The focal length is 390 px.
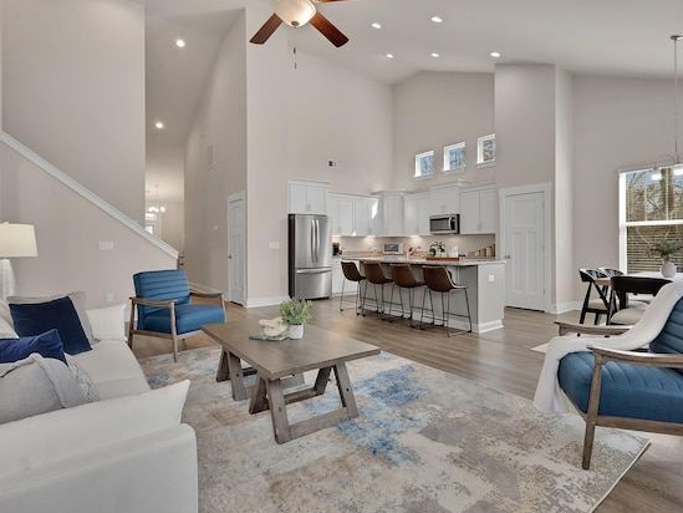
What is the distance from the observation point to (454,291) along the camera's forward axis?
5147 millimetres

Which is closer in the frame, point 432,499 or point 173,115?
point 432,499

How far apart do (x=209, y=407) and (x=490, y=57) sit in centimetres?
671

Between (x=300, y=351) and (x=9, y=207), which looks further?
(x=9, y=207)

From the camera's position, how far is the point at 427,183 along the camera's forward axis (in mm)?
9221

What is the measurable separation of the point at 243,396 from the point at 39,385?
1.76m

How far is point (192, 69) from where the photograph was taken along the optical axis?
351 inches

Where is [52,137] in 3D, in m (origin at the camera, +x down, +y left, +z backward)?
(-1.85, 4.47, -6.20)

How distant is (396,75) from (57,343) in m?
9.60

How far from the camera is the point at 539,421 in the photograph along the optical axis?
2424 mm

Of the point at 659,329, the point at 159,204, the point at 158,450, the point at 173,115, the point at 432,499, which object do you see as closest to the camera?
the point at 158,450

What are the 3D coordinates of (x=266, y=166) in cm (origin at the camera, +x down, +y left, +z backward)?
(-169, 138, -729)

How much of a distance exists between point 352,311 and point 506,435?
437cm

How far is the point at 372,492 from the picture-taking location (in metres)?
1.79

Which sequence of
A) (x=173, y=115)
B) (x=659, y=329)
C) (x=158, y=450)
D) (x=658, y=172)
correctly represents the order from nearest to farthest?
(x=158, y=450) → (x=659, y=329) → (x=658, y=172) → (x=173, y=115)

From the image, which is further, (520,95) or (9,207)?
(520,95)

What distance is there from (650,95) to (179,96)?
31.5ft

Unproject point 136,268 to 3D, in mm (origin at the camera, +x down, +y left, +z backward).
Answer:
(175, 3019, -5833)

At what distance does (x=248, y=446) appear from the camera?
222cm

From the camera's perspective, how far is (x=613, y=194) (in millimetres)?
5914

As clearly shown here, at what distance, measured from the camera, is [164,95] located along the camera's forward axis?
9.57 m

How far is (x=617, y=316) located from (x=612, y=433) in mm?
1751

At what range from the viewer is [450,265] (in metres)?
4.97
